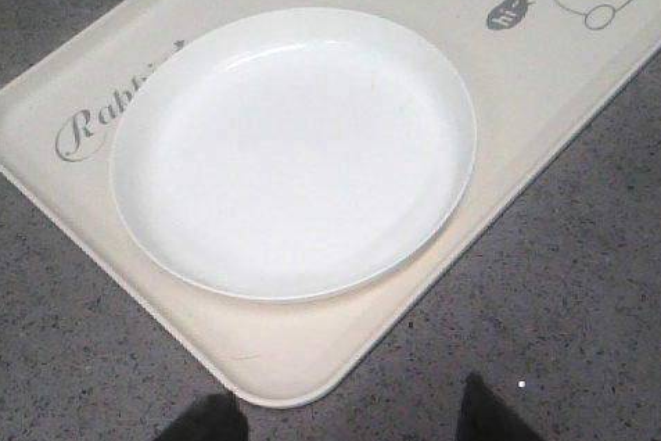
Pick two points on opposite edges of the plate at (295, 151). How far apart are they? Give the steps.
Real size ≈ 18.3 cm
Edge pixels: (112, 154), (474, 154)
Size in the image = 474 − 112 = 362 px
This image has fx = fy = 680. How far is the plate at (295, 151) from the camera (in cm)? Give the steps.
Depth = focal length × real size ÷ size in the image = 680 × 18.3 ÷ 362 = 34.4 cm
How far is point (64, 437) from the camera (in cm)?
29.9
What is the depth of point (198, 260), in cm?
32.9
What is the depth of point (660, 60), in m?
0.367
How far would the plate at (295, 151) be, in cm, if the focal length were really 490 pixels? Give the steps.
Depth = focal length × real size ÷ size in the image = 490 × 18.3 ÷ 362 = 24.8 cm
